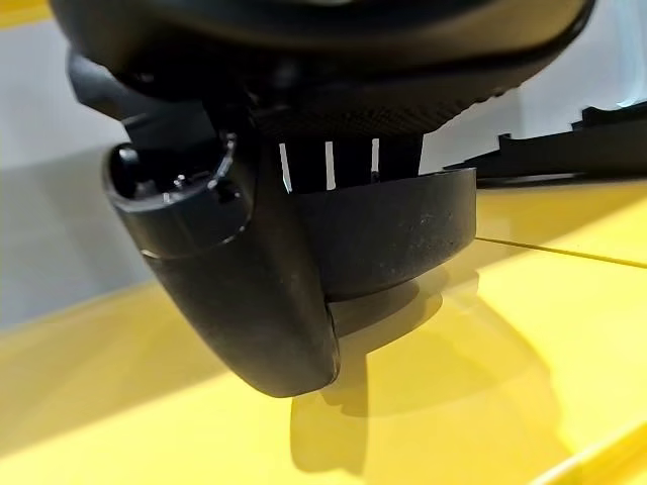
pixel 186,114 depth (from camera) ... 5 centimeters
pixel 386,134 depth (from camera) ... 8 centimeters
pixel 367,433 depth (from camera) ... 9 centimeters
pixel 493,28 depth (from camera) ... 5 centimeters
